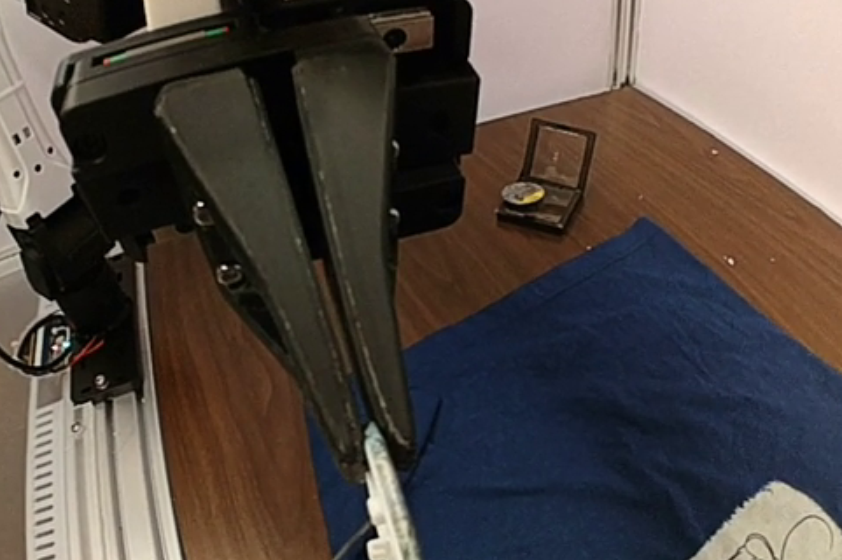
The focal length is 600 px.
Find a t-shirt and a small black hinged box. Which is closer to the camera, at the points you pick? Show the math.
T-shirt: at (681, 511), depth ≈ 34.2 cm
Small black hinged box: at (541, 200), depth ≈ 59.1 cm
Compare the depths: 34.2 < 59.1
Closer: t-shirt
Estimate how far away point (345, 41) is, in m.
0.115
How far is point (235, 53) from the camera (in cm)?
11.2
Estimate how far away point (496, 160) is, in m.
0.678
